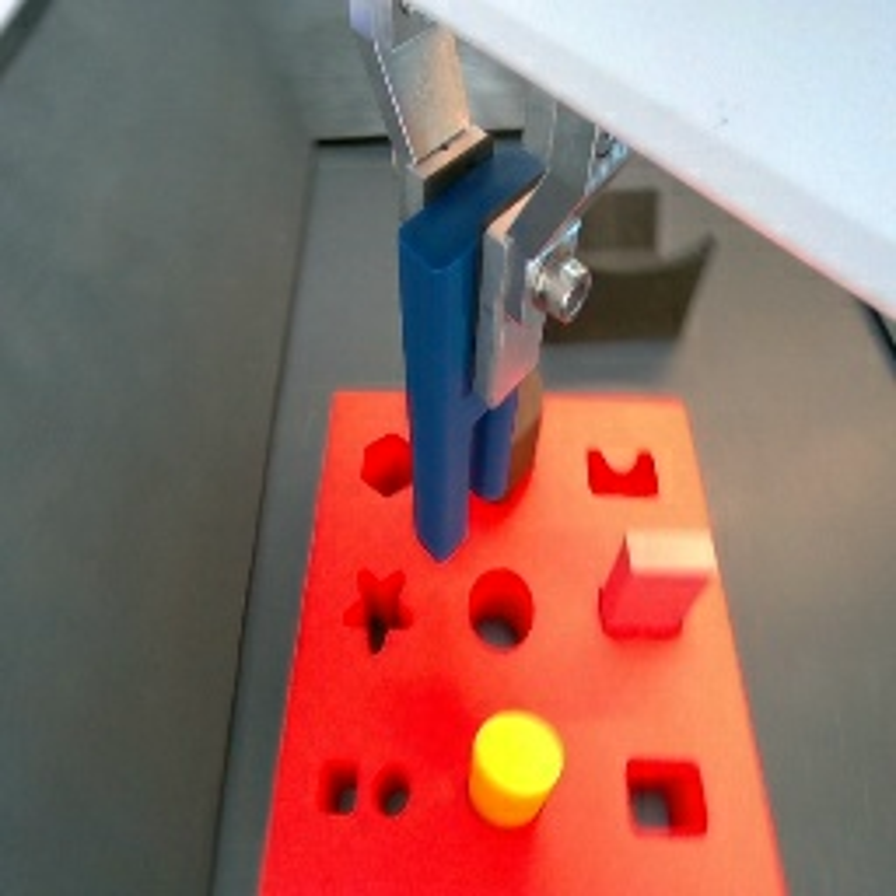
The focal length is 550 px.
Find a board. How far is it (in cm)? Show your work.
Location: (572, 705)
Edge pixels: (299, 642), (733, 642)
Span in pixels = 733 - 299 = 434 px
Real span: about 22.9 cm
Depth = focal length * real span / span in pixels = 550 * 22.9 / 434 = 29.0 cm
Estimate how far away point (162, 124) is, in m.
0.413
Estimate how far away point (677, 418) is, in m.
0.352
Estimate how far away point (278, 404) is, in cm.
42.5
